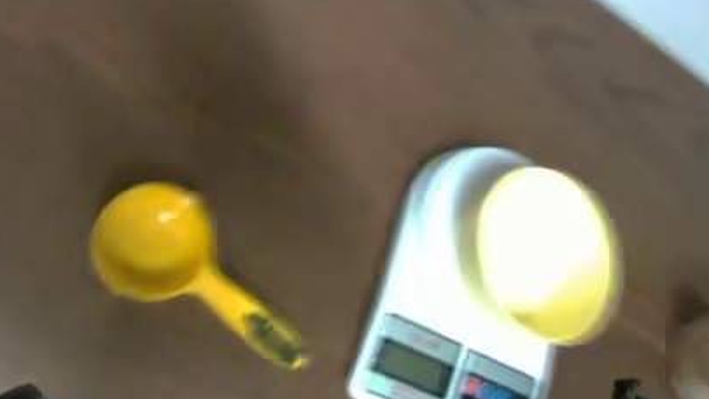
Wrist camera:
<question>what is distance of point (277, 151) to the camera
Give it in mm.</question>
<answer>~399 millimeters</answer>
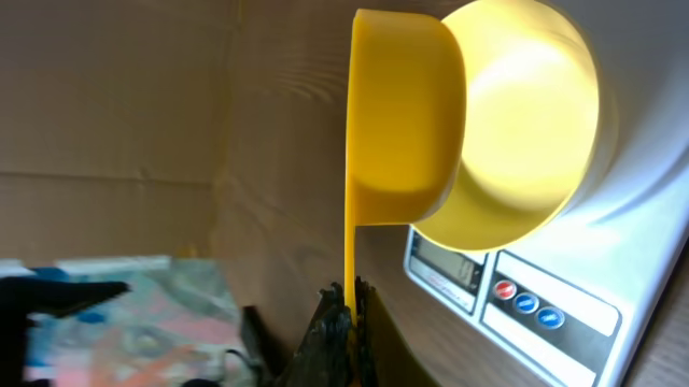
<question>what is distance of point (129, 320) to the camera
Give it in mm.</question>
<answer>~904 millimeters</answer>
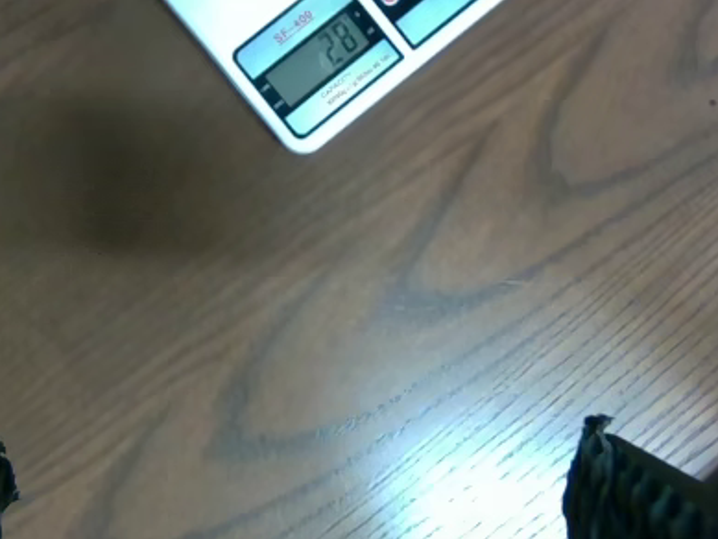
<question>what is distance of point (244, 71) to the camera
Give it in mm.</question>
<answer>~288 millimeters</answer>
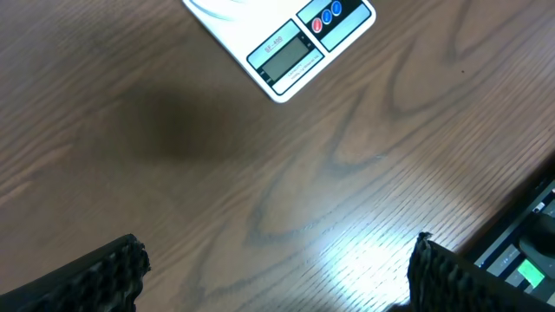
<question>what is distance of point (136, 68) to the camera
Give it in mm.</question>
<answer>~319 millimeters</answer>
